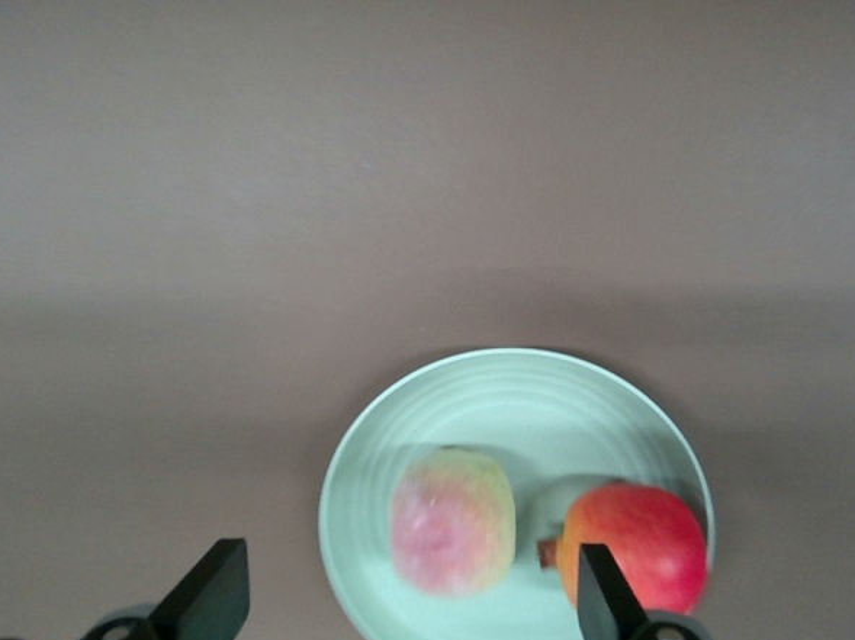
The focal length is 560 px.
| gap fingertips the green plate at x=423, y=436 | 16.9 cm |
